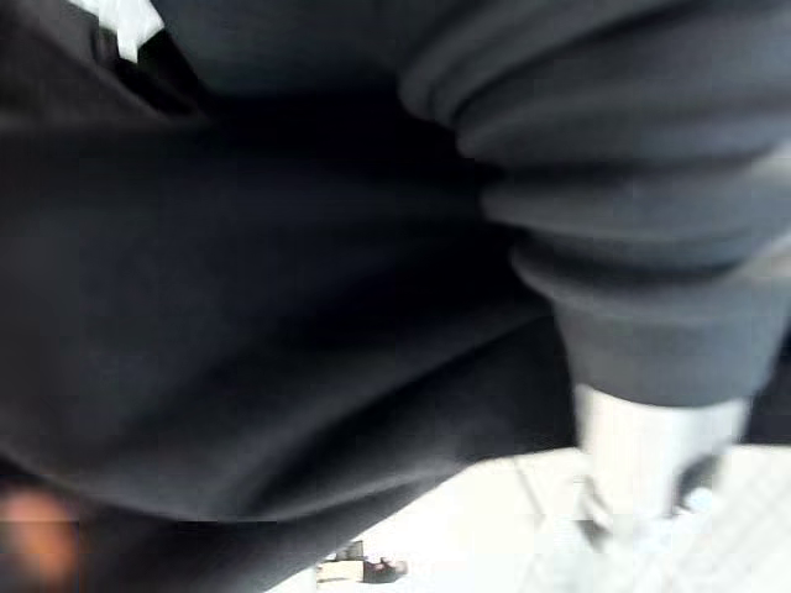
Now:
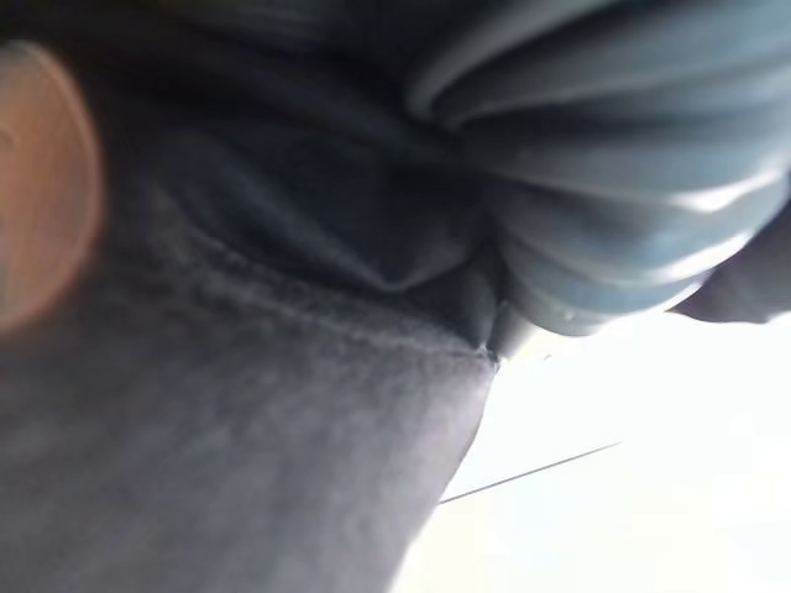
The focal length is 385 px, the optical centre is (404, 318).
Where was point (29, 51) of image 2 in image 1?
out of view
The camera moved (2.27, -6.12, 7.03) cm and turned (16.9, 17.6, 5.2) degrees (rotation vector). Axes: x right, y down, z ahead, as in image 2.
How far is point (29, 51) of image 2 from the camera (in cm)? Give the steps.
In image 1: out of view, so can't triangulate
Depth ≈ 5.2 cm
